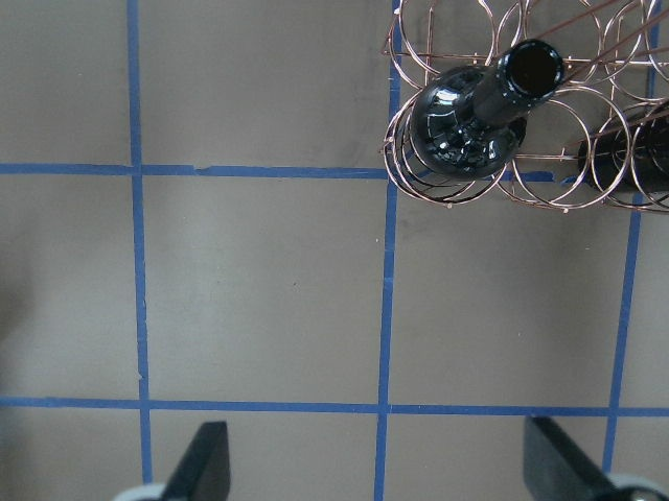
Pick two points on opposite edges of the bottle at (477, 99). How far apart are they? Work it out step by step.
Physical size ≈ 6.1 cm
Edges: (440, 75), (525, 130)
Size in the image = √((525 − 440)² + (130 − 75)²) = 101 px
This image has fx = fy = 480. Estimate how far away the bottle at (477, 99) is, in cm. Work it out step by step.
Depth = focal length × physical size / size in the image = 480 × 6.1 / 101 = 29.0 cm
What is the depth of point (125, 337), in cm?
48.5
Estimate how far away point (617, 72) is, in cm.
43.1
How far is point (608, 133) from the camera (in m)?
0.39
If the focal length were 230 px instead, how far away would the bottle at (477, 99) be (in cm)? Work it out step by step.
Depth = focal length × physical size / size in the image = 230 × 6.1 / 101 = 13.9 cm
